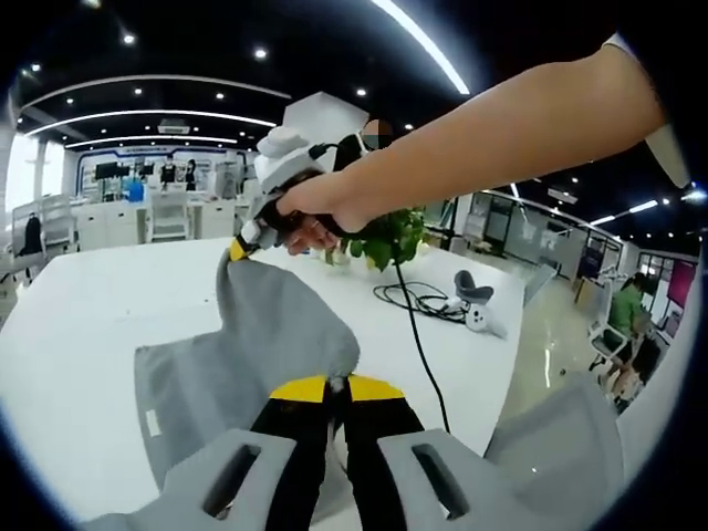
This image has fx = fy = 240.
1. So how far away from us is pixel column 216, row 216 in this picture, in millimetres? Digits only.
2357
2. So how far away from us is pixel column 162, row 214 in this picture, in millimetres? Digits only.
1888
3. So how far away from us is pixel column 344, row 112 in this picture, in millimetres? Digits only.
3166
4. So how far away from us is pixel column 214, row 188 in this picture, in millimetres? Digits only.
3003
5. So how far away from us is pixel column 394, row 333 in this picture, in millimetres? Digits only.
504
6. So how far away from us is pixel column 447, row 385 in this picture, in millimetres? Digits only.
354
